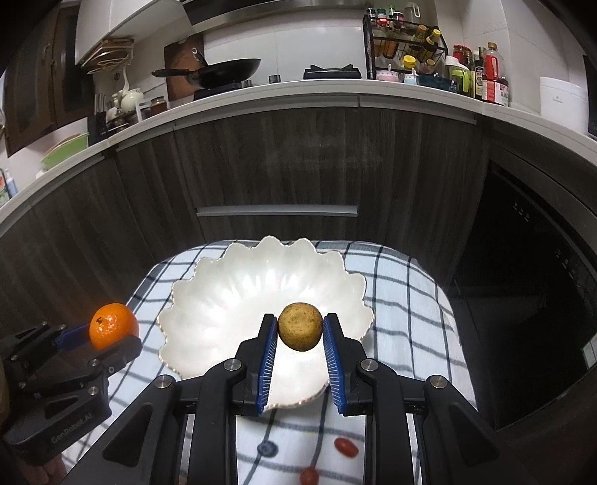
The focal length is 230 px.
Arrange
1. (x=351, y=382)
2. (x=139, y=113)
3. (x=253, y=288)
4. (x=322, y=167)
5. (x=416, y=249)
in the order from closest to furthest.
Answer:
(x=351, y=382) → (x=253, y=288) → (x=322, y=167) → (x=416, y=249) → (x=139, y=113)

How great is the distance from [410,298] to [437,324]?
6.4 cm

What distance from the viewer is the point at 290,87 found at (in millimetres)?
516

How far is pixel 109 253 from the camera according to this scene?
75.2cm

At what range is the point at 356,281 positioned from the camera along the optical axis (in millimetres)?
307

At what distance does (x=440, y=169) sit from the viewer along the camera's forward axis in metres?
0.582

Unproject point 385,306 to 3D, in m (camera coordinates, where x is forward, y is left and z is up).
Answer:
(0.333, -0.135, -0.097)

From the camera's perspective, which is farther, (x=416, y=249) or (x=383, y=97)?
(x=416, y=249)

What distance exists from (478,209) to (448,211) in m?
0.109

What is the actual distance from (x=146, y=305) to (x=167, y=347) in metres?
0.180

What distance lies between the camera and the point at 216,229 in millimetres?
866

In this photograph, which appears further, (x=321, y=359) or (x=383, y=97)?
(x=383, y=97)

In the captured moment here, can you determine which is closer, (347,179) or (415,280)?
(415,280)

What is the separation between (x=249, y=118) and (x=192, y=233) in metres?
0.531

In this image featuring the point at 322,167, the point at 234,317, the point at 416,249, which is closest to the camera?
the point at 234,317

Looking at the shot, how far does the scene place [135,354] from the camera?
125mm

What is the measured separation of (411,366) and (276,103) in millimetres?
666

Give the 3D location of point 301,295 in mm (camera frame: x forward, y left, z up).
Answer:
(367, -4, -84)

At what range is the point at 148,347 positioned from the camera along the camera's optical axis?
29.5 centimetres

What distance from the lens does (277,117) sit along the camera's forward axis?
0.594m

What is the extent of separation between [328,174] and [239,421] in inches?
25.18

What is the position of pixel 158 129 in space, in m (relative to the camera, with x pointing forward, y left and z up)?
(0.646, 0.488, 0.404)

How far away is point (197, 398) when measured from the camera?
0.061 meters
